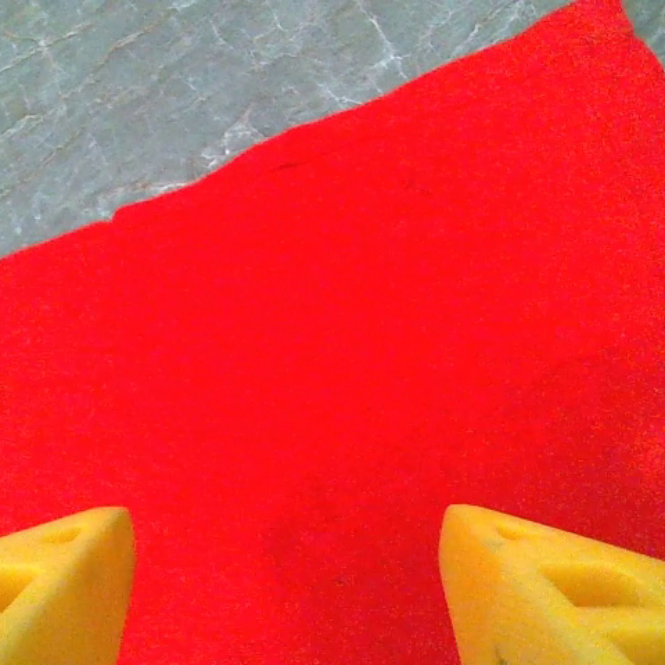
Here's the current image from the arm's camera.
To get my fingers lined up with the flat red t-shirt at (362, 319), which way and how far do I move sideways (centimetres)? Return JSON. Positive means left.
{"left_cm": -2.7}
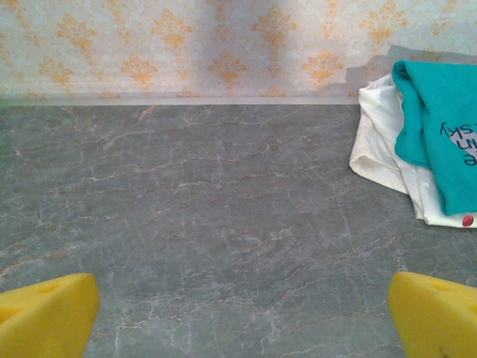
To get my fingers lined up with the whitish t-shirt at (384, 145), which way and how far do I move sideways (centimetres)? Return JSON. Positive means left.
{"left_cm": -17.6}
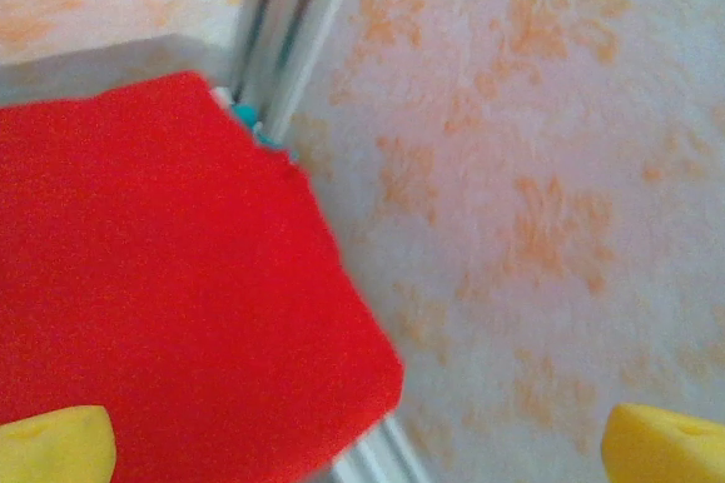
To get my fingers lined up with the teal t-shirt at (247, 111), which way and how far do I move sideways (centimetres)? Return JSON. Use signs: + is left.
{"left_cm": 6.8}
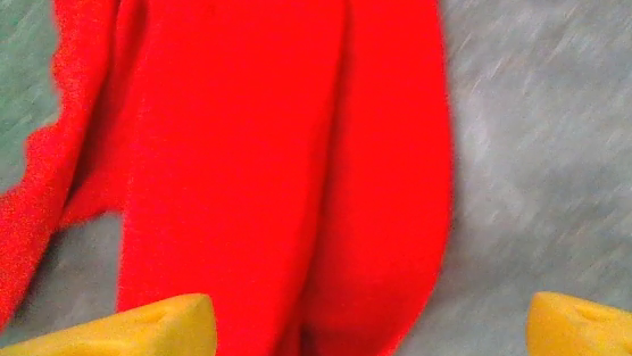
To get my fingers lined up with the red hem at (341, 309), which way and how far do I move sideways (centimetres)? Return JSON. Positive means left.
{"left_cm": 1.2}
